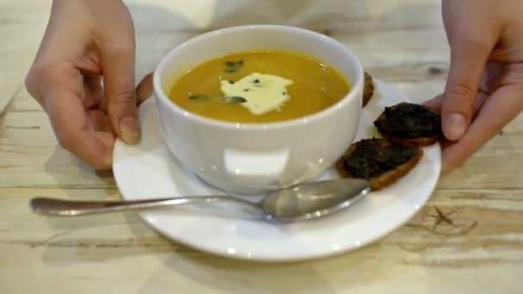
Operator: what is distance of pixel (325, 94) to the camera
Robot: 51.1 centimetres, roughly.
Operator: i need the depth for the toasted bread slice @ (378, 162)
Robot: The depth is 47.5 centimetres.
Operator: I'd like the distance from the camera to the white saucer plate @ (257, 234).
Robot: The depth is 43.6 centimetres.
